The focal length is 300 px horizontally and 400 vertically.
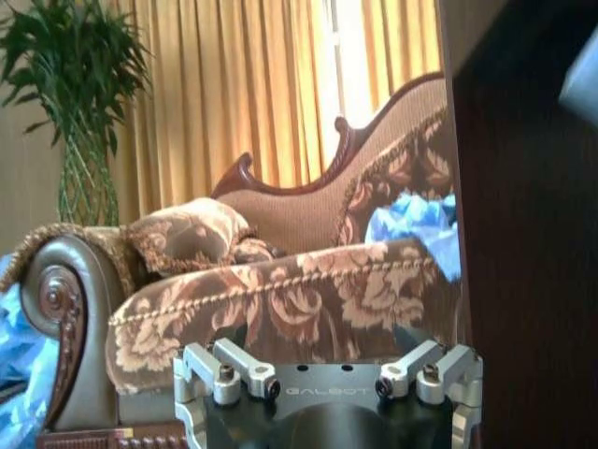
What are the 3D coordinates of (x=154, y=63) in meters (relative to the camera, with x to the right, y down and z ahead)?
(-1.193, -1.015, 2.451)

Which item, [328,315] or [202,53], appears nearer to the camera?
[328,315]

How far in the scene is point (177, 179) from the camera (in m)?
2.408

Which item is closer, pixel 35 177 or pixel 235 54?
pixel 35 177

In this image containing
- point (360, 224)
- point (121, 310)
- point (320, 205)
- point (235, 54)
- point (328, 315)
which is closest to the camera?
point (328, 315)

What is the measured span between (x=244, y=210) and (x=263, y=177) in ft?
2.074

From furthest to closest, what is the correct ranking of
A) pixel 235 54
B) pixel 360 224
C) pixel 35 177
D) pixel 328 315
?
pixel 235 54 → pixel 35 177 → pixel 360 224 → pixel 328 315

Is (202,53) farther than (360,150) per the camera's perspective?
Yes

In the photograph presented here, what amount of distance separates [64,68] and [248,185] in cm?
122.3

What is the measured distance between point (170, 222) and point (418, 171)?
1.022 meters

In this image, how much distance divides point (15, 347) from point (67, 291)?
58.6 cm

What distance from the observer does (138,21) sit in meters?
2.457

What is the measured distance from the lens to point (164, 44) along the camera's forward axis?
245.2 centimetres

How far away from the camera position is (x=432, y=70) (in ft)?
7.228

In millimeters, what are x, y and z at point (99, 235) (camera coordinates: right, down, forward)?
(-618, 12, 923)

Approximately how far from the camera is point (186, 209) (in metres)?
1.155

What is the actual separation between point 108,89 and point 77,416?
1581 mm

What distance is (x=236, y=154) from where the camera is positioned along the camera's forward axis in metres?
2.344

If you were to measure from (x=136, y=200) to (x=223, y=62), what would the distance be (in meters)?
1.084

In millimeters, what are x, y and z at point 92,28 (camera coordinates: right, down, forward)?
(-1239, -896, 1789)

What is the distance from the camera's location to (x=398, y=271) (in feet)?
2.360

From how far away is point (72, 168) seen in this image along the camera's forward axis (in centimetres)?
171.9

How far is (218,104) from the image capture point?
2.391 meters
